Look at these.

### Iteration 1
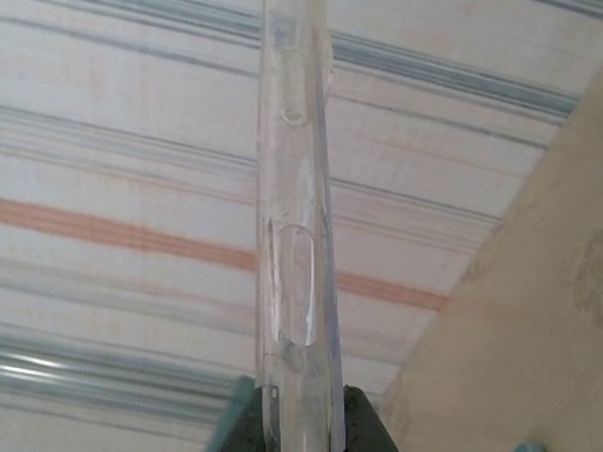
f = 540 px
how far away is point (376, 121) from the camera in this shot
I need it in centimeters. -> The distance from the camera to point (376, 121) is 46.3 cm.
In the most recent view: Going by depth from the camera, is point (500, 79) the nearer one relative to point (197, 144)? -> Yes
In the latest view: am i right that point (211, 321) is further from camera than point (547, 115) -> Yes

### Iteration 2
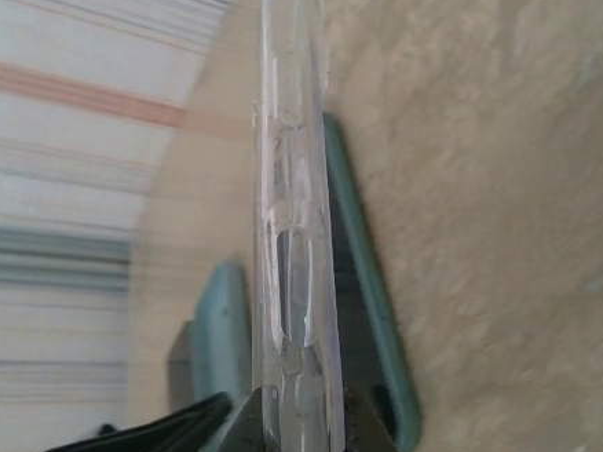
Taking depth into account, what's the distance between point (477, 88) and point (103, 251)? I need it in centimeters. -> The straight-line distance between point (477, 88) and point (103, 251) is 64.2 cm.
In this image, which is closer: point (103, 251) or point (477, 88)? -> In this photo, of point (103, 251) and point (477, 88), the one closer to the camera is point (477, 88).
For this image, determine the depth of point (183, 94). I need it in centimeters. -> The camera sees point (183, 94) at a depth of 50.2 cm.

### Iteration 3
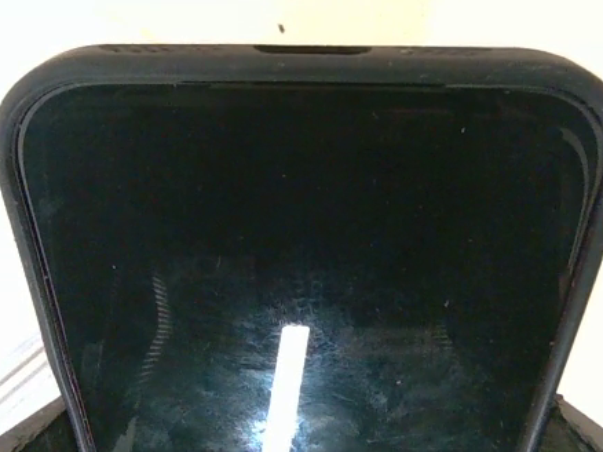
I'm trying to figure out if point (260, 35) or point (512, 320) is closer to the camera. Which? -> Point (260, 35) and point (512, 320) differ in depth, and the closer of them is point (512, 320).
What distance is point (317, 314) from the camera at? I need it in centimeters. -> The camera is separated from point (317, 314) by 7.2 cm.

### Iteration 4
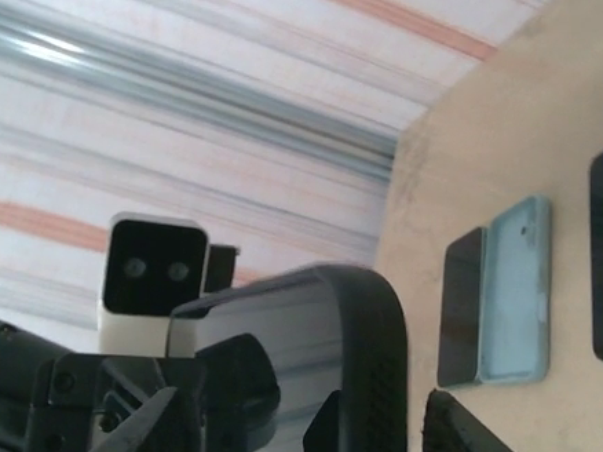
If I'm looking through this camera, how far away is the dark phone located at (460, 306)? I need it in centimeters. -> The distance between the lens and the dark phone located at (460, 306) is 50.8 cm.
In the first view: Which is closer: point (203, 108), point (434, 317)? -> Of the two, point (203, 108) and point (434, 317), the one nearest the camera is point (203, 108).
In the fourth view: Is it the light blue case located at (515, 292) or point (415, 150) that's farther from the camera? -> Ranking the light blue case located at (515, 292) and point (415, 150) by depth, the farther comes out as point (415, 150).
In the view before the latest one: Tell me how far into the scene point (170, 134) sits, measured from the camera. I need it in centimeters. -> By my estimate, point (170, 134) is 6.3 cm from the camera.
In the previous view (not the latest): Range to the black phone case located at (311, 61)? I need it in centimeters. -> By my estimate, the black phone case located at (311, 61) is 5.9 cm from the camera.
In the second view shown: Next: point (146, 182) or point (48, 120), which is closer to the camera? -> Of point (48, 120) and point (146, 182), the one nearer the lens is point (48, 120).
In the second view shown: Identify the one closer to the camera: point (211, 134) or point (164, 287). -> In the comparison between point (211, 134) and point (164, 287), the closer to the camera is point (211, 134).
